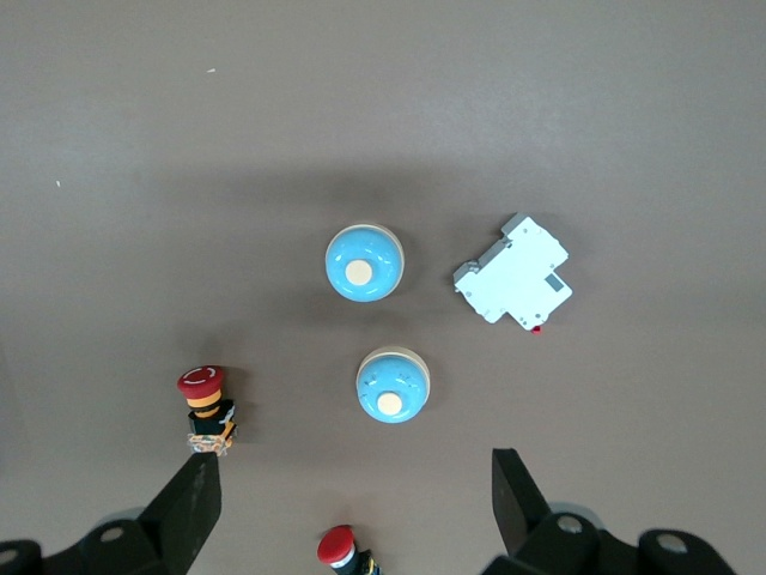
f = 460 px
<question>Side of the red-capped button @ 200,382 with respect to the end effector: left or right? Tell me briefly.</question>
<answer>My answer: left.</answer>
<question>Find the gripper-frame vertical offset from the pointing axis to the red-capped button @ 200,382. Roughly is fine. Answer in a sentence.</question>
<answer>Shift 48 mm down.</answer>
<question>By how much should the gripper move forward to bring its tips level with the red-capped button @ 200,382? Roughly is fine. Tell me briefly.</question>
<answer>Roughly 234 mm ahead of the tips.</answer>
